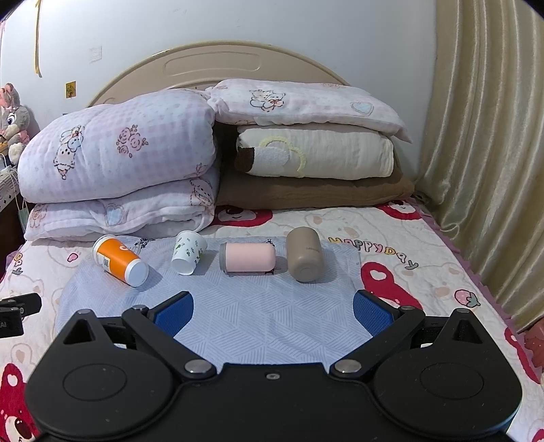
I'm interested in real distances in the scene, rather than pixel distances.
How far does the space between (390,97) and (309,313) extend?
1088 mm

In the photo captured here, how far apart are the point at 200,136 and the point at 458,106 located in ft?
3.533

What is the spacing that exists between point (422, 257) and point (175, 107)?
73.3cm

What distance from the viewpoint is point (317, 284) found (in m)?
0.505

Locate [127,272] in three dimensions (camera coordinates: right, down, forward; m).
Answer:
(-0.285, 0.071, 0.439)

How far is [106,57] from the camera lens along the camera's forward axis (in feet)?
2.462

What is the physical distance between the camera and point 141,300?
44.6 centimetres

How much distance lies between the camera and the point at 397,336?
0.068m

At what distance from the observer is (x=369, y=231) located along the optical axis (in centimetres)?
68.9

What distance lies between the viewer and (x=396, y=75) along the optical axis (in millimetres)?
920

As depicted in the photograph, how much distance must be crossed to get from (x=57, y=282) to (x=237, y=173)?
59.3 cm

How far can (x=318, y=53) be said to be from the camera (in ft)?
2.801

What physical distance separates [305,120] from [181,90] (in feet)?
1.185

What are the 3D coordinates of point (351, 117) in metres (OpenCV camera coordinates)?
(0.223, -0.335, 0.636)

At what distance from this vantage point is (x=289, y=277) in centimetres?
52.0

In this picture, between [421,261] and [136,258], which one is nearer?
[136,258]

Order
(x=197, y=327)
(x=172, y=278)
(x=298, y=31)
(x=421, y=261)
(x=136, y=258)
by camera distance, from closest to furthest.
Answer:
(x=197, y=327)
(x=136, y=258)
(x=172, y=278)
(x=421, y=261)
(x=298, y=31)

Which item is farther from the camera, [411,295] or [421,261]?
[421,261]

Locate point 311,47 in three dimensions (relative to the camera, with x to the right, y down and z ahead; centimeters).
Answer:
(16.6, -79.1, 83.8)

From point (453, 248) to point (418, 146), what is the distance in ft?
2.512

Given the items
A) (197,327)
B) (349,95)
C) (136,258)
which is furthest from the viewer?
(349,95)

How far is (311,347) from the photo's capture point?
15.20 inches

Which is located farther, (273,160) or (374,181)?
(374,181)
